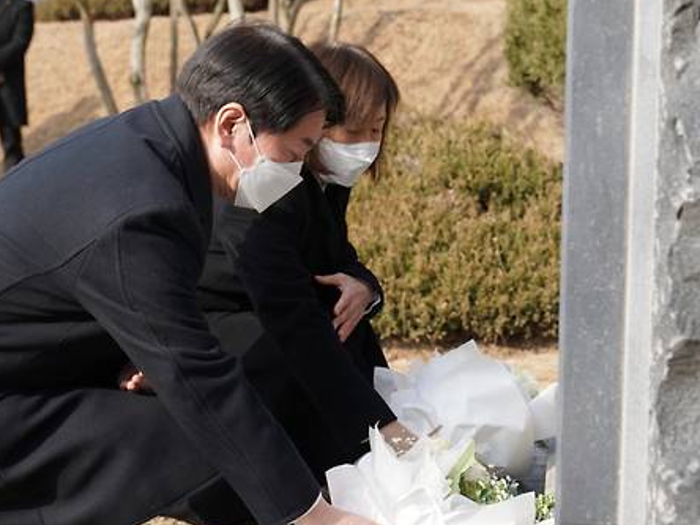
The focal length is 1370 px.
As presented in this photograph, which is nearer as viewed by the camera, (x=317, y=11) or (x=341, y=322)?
(x=341, y=322)

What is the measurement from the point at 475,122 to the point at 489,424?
4.10m

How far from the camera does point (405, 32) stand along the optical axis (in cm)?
1445

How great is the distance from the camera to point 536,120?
12.7 metres

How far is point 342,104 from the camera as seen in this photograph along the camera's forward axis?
291cm

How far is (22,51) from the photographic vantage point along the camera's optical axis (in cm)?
1013

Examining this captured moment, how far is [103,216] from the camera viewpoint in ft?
7.90

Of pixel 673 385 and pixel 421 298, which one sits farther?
pixel 421 298

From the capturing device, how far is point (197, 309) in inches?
95.7

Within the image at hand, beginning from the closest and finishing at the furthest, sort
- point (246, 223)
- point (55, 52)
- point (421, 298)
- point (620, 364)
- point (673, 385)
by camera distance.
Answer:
point (673, 385) → point (620, 364) → point (246, 223) → point (421, 298) → point (55, 52)

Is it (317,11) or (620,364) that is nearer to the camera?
(620,364)

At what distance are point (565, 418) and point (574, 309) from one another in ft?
0.56

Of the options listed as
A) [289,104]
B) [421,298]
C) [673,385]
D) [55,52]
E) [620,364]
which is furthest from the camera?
[55,52]

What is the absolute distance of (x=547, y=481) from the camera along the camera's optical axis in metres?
3.27

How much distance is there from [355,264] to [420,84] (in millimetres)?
10120

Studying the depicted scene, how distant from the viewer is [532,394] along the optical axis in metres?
3.99

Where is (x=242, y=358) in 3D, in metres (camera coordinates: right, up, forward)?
(-0.26, -0.23, 3.31)

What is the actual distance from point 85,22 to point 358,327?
25.7 feet

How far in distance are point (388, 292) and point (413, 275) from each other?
13 centimetres

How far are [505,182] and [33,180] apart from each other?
4082 mm

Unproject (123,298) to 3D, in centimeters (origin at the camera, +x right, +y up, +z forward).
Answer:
(-39, -6, 237)

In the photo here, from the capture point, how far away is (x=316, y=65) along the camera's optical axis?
262 centimetres

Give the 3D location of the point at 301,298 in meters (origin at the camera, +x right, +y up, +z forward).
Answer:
(-0.11, -0.09, 3.23)
